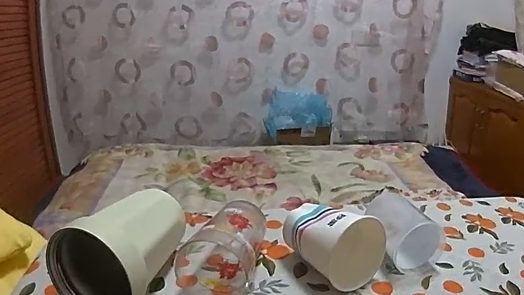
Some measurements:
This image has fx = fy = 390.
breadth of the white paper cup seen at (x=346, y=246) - 2.4 inches
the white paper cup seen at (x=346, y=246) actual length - 3.8 inches
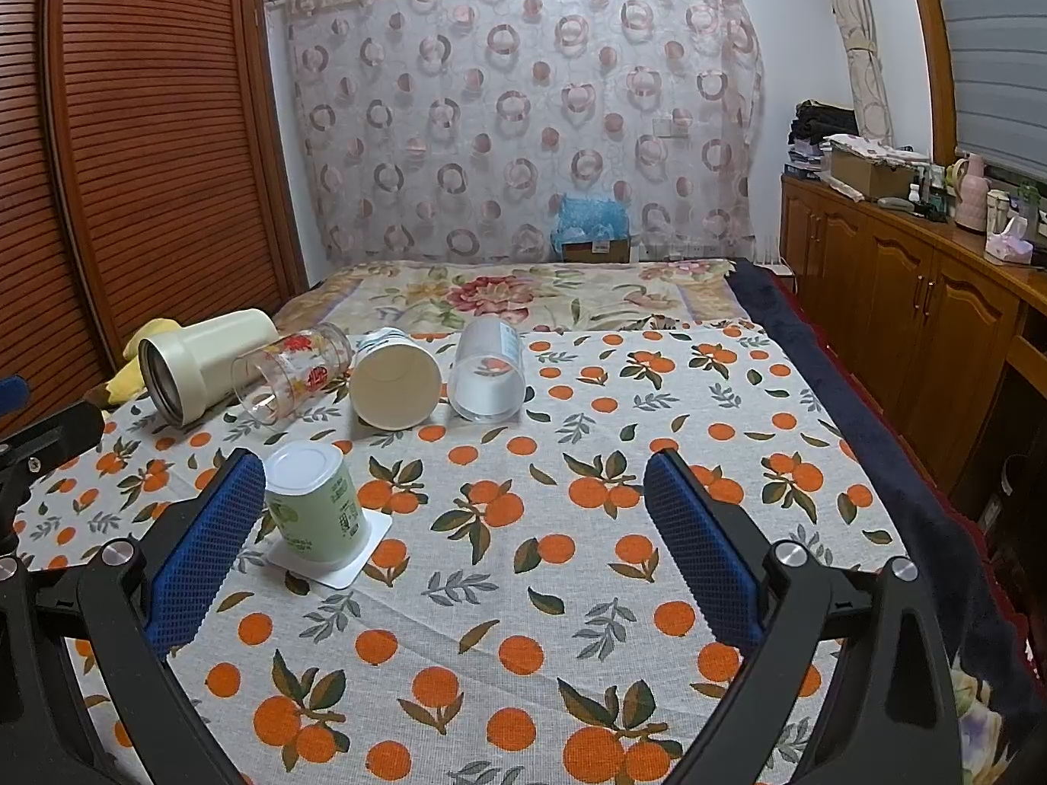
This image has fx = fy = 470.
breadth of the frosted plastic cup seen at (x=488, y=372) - 2.0 inches
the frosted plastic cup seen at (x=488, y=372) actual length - 3.5 inches
